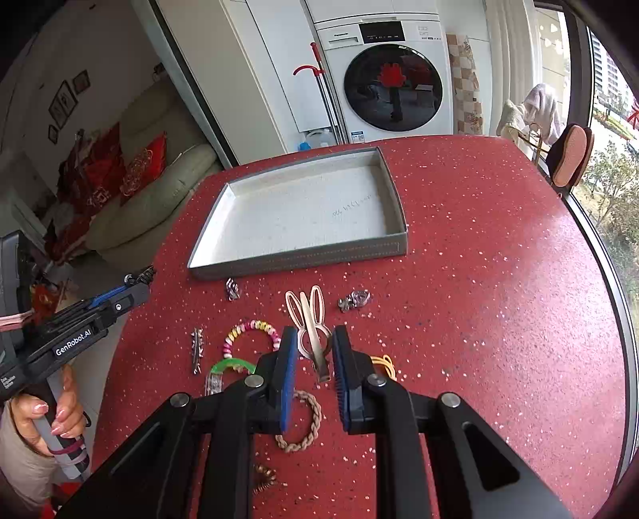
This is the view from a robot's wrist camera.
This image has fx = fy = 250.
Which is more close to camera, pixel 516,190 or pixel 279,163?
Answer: pixel 516,190
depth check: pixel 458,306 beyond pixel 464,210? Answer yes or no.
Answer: no
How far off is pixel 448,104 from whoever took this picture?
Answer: 90.3 centimeters
